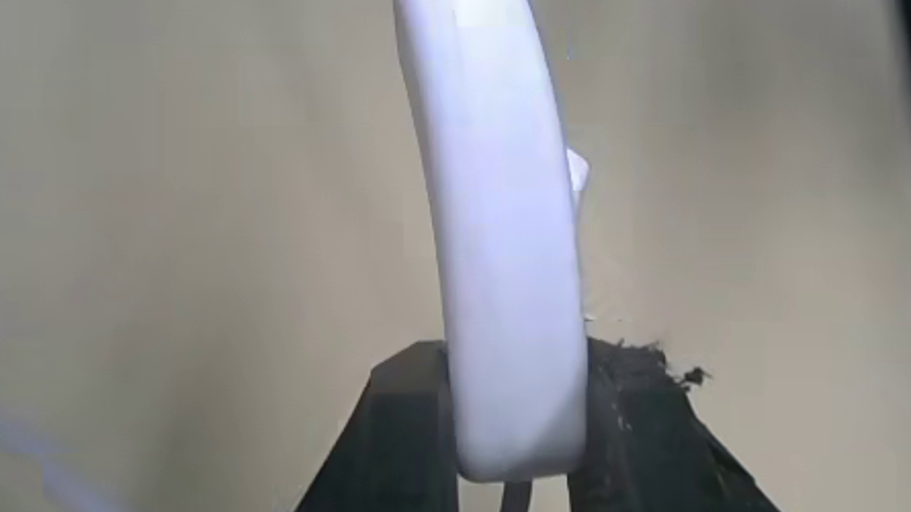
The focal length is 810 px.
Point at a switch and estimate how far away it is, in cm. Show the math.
Location: (496, 228)
Edge pixels: (433, 223), (572, 203)
Size in pixels = sqrt((572 - 433)^2 + (223 - 203)^2) = 140 px
Actual size ≈ 1.4 cm
Distance = focal length * actual size / size in pixels = 810 * 1.4 / 140 = 8.1 cm
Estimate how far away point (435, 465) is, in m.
0.07
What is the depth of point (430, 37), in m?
0.08
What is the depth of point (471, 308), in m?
0.08
